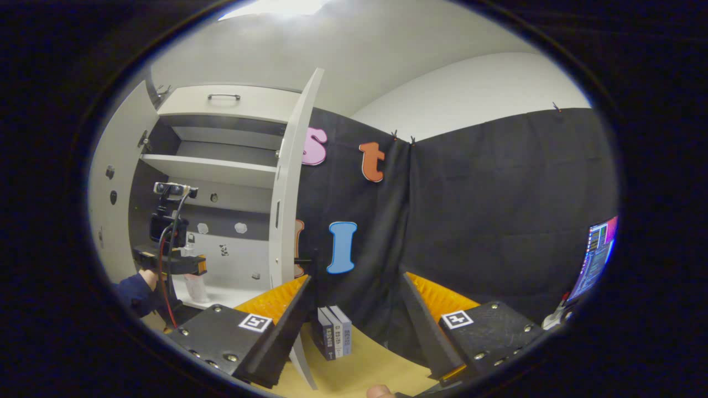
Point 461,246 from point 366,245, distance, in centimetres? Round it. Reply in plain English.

The distance of point 461,246 from point 366,245 is about 49 centimetres.

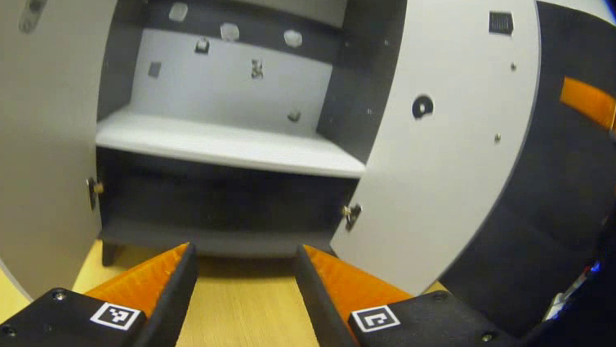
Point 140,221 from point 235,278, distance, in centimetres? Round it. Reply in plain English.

The distance of point 140,221 from point 235,278 is about 23 centimetres.

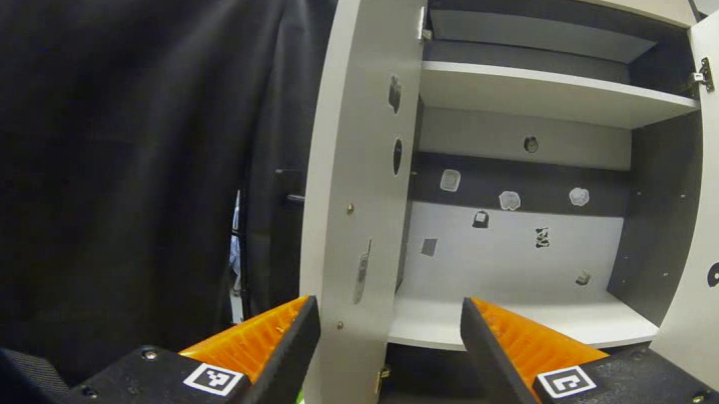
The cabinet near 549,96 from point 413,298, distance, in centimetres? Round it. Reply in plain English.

The distance of the cabinet near 549,96 from point 413,298 is about 49 centimetres.

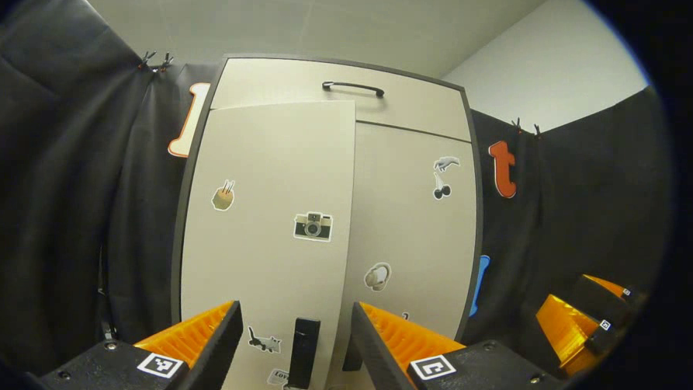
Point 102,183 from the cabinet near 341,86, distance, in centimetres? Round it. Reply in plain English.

The distance of point 102,183 from the cabinet near 341,86 is about 72 centimetres.

